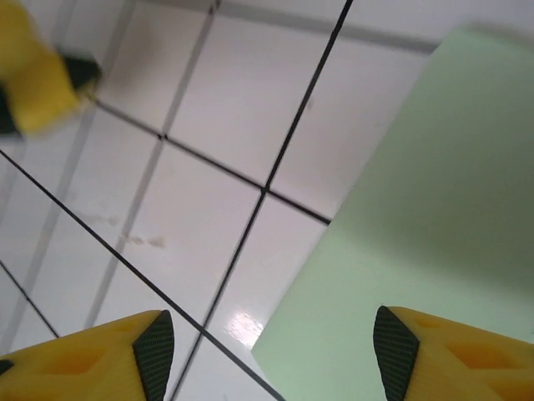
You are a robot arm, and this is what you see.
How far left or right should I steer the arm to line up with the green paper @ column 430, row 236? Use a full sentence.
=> The horizontal offset in the image from the tool tip to the green paper @ column 430, row 236 is 7.5 centimeters right.
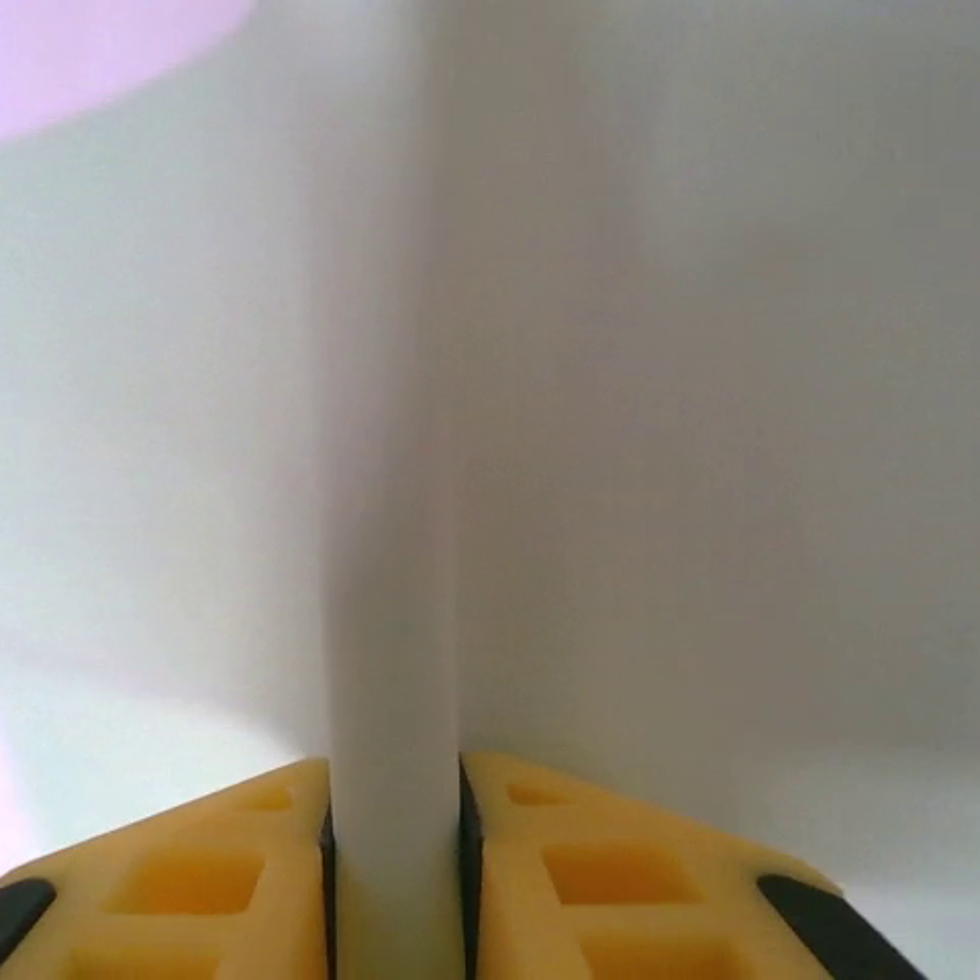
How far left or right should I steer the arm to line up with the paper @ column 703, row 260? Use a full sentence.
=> The horizontal offset in the image from the tool tip to the paper @ column 703, row 260 is 3.5 centimeters right.
